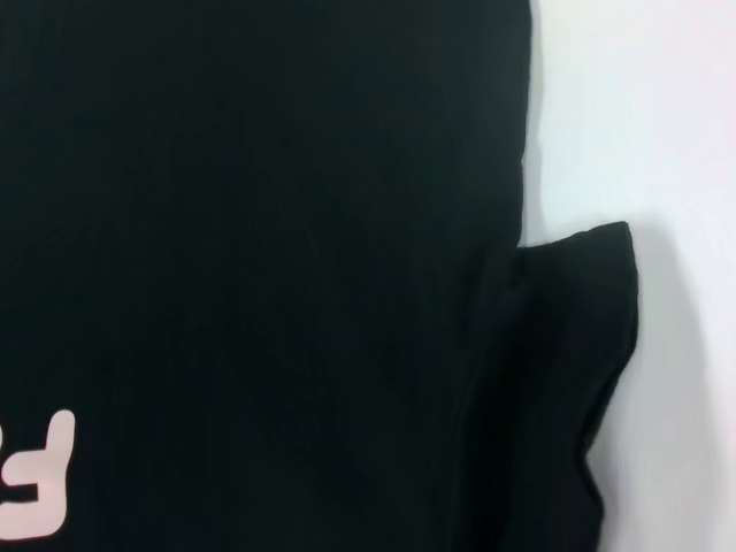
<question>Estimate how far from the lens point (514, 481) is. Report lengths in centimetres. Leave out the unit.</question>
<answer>21.4</answer>
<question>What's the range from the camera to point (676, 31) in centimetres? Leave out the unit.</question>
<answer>25.1</answer>
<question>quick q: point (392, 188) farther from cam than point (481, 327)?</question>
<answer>yes</answer>
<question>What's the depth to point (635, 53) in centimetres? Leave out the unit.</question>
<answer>25.4</answer>
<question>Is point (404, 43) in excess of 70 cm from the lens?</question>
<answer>no</answer>
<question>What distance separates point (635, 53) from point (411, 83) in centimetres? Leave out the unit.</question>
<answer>8.4</answer>
